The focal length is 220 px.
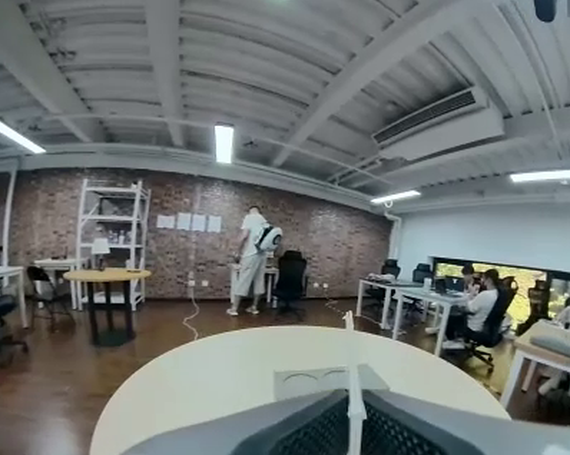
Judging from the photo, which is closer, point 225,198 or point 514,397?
point 514,397

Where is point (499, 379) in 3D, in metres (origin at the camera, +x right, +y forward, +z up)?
(2.056, 1.081, -1.427)

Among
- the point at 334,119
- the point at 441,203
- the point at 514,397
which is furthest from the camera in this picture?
the point at 441,203

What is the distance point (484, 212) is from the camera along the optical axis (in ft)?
9.460

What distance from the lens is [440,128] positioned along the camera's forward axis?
1832 millimetres

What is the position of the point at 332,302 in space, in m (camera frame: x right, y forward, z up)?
(0.979, 4.283, -1.579)

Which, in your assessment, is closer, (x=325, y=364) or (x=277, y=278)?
(x=325, y=364)

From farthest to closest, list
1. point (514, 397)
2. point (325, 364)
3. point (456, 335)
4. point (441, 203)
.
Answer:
point (441, 203)
point (456, 335)
point (514, 397)
point (325, 364)

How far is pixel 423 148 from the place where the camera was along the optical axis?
2.275 metres

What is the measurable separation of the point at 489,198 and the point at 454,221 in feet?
3.758

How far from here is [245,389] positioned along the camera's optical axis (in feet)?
1.431

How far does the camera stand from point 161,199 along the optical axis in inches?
153.01

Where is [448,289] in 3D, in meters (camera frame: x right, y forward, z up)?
(2.187, 2.269, -0.765)

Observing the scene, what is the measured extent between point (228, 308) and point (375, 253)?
3554 millimetres

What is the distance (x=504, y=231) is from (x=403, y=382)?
154.65 inches

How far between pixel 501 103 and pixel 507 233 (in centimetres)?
232.0

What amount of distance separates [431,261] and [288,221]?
10.355 ft

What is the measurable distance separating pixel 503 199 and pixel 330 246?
338.0cm

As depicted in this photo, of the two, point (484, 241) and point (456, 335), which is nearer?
point (456, 335)

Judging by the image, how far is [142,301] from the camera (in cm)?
346.3

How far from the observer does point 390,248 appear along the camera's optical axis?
4962mm

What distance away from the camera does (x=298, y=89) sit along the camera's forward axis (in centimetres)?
241.6

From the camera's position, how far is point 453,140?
1.930m
